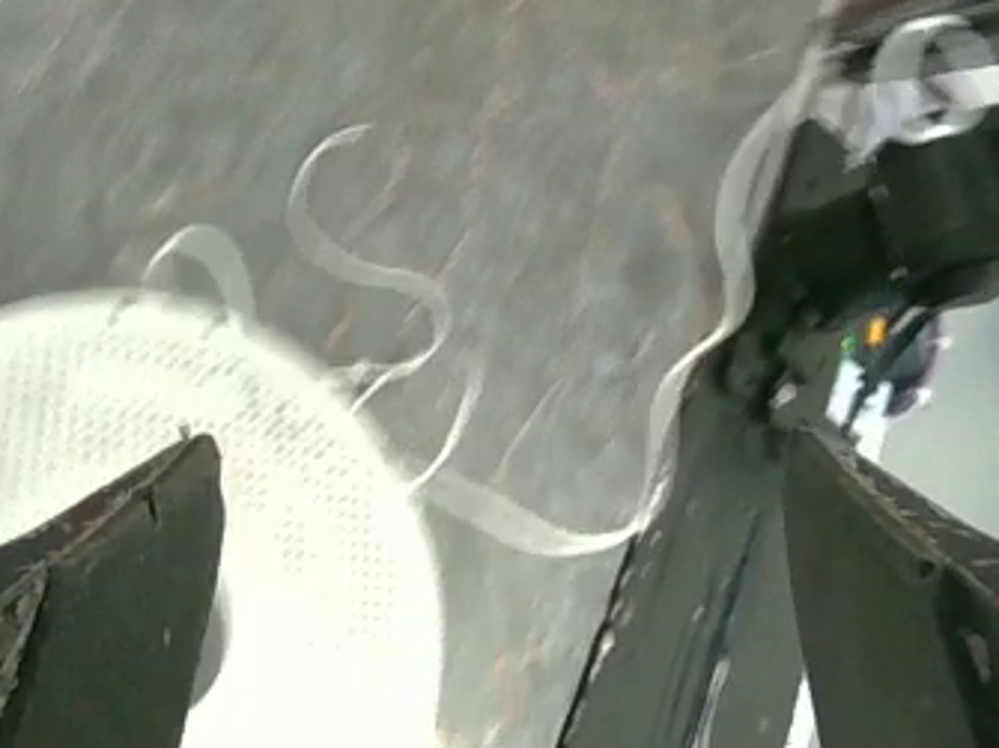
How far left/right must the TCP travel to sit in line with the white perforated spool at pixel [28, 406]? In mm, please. left: 136 millimetres
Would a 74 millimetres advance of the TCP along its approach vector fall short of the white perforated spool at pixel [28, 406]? yes
